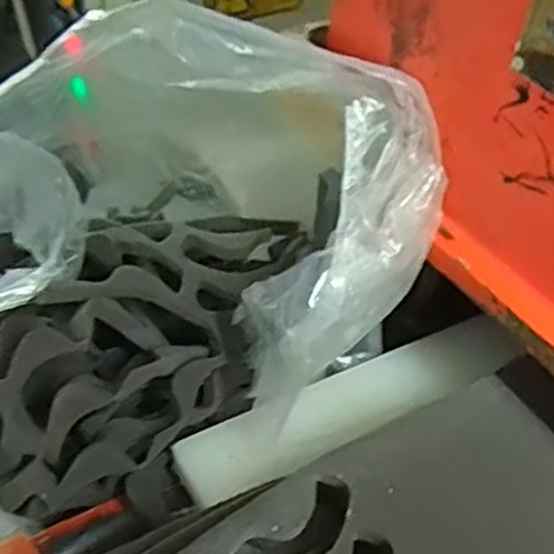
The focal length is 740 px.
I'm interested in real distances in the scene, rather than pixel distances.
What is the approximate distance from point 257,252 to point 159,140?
0.142 metres

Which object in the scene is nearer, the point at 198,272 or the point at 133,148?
the point at 198,272

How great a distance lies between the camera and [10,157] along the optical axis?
21.89 inches

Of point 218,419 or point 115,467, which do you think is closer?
point 115,467

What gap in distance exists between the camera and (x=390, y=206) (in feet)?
1.982

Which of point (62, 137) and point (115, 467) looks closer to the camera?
point (115, 467)

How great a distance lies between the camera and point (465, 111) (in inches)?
22.94

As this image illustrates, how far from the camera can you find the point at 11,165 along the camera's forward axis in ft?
1.831

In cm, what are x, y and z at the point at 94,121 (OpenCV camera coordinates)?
(-16.5, -13.7, 69.2)

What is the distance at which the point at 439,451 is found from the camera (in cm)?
54.6

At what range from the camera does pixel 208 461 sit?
597mm

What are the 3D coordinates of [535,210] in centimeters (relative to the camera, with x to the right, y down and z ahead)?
(18.5, -4.5, 55.3)

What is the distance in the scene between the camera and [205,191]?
0.782 m

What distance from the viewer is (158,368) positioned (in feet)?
1.928

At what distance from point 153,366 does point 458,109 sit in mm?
305

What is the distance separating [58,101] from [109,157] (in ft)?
0.339

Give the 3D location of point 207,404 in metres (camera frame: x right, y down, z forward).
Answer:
(-0.061, 0.111, 0.633)

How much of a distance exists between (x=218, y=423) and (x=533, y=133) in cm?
32.7

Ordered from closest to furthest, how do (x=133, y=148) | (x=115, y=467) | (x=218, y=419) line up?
1. (x=115, y=467)
2. (x=218, y=419)
3. (x=133, y=148)

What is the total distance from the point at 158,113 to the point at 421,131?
0.786 feet

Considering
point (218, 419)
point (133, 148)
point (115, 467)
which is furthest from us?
point (133, 148)

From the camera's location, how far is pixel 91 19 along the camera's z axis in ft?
1.915

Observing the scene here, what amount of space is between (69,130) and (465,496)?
1.503 ft
